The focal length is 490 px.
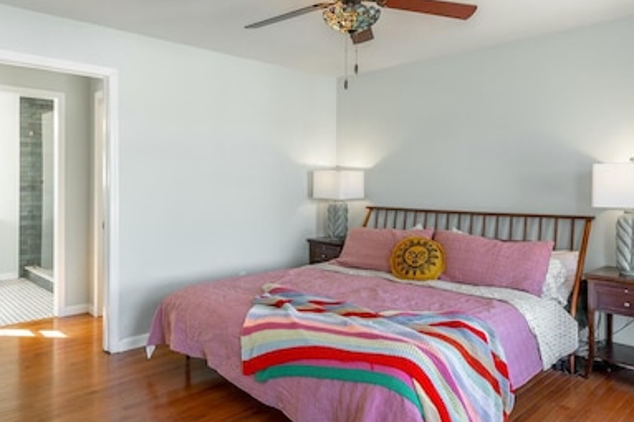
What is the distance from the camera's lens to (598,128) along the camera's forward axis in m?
3.65

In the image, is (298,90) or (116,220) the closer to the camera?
(116,220)

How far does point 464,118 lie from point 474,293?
72.6 inches

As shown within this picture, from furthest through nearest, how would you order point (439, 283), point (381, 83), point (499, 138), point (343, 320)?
point (381, 83), point (499, 138), point (439, 283), point (343, 320)

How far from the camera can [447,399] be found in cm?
217

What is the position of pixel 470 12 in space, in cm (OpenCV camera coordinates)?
(81, -105, 252)

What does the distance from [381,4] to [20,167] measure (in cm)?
575

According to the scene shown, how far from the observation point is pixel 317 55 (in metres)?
4.49

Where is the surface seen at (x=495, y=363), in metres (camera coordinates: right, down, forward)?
(0.91, 0.76, 2.53)

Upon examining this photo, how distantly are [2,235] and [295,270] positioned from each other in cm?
479

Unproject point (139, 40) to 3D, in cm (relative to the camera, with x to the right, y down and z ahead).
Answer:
(-144, -139, 396)

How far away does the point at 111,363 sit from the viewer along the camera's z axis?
376 cm

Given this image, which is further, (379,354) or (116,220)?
(116,220)

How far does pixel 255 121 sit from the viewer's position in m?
4.81

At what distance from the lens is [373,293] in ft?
10.8

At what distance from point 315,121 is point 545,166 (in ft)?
7.95

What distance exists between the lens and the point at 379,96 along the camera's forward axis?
5.10m

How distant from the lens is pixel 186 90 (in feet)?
14.0

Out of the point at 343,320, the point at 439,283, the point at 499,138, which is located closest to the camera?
the point at 343,320

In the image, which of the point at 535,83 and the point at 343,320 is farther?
the point at 535,83

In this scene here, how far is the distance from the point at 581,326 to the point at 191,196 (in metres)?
3.27

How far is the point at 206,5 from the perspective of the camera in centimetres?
325

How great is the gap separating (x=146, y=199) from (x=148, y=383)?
1.46m
